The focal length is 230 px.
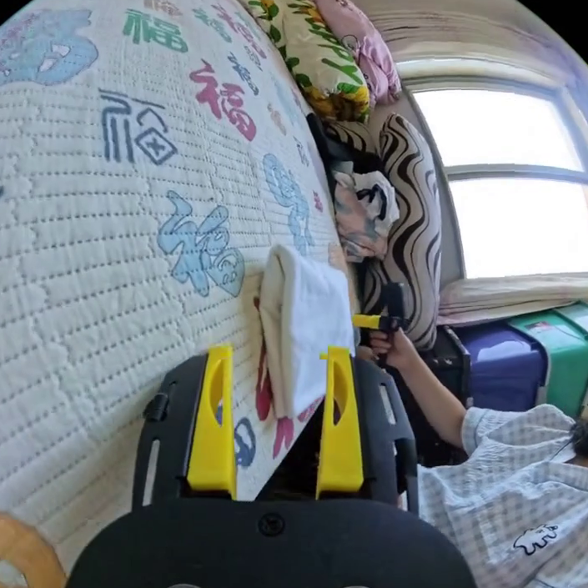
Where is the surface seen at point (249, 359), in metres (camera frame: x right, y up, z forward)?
(-0.039, -0.058, 0.200)

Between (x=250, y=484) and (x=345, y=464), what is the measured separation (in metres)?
0.157

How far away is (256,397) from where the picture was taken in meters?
0.196

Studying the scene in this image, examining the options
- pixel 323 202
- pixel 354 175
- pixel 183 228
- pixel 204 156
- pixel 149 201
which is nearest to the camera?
pixel 149 201

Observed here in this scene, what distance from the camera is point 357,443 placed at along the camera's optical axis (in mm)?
65

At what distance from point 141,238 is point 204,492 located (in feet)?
0.426

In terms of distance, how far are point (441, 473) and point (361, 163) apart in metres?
0.914

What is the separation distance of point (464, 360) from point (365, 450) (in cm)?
78.8

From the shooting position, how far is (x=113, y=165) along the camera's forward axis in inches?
3.94

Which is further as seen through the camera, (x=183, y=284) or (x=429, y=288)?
(x=429, y=288)

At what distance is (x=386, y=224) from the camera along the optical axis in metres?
0.683

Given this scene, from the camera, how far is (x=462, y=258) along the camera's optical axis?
1129 millimetres

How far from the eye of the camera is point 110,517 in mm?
54

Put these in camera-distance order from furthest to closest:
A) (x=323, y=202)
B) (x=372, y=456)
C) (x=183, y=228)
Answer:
(x=323, y=202) > (x=183, y=228) > (x=372, y=456)

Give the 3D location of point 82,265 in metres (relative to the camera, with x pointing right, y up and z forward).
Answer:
(-0.097, 0.019, 0.082)

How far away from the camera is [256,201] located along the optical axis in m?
0.250

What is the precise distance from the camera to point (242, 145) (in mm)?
243

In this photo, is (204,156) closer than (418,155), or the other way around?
(204,156)

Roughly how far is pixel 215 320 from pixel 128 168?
4.75 inches

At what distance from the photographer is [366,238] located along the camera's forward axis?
27.05 inches

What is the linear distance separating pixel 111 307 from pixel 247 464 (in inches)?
6.36

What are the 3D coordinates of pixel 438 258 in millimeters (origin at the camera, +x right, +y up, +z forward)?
(539, 154, 798)

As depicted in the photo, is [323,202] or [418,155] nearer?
[323,202]
